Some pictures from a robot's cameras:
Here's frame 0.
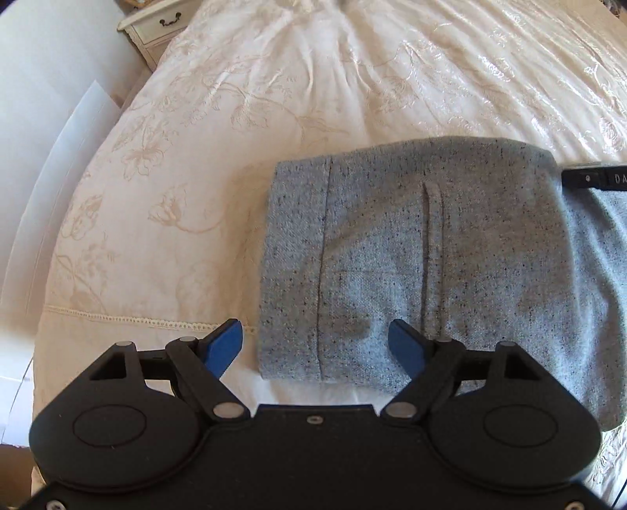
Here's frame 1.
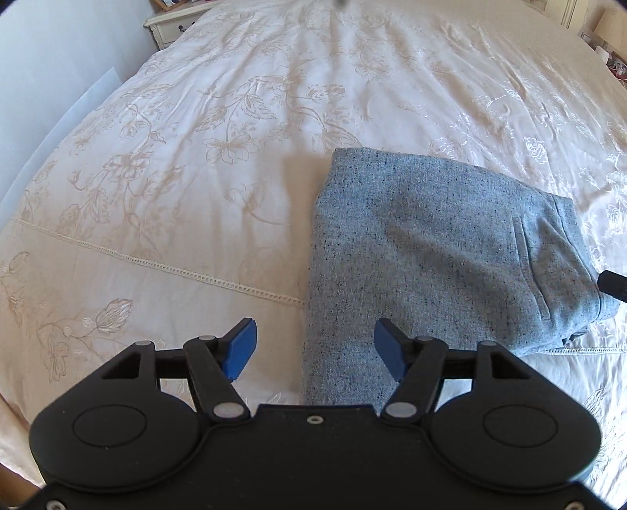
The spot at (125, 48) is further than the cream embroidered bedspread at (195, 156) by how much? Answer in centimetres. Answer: 65.2 centimetres.
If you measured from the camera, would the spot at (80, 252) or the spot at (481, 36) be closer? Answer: The spot at (80, 252).
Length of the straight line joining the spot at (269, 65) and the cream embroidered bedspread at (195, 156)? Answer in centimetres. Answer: 25.5 centimetres.
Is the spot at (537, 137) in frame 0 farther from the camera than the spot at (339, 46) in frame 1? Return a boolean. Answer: False
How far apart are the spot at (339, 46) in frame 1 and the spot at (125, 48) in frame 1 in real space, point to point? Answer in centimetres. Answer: 133.1 centimetres.
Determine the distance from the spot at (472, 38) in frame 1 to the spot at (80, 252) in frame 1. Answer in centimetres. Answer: 100.2 centimetres.
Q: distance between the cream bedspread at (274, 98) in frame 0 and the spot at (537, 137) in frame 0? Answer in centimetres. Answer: 28.3 centimetres.
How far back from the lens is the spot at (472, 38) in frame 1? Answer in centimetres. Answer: 56.8 centimetres.
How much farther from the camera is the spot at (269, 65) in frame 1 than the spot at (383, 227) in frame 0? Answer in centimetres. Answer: 27.5 centimetres.
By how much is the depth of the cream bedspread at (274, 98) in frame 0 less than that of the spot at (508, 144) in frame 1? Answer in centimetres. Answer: 8.2 centimetres.
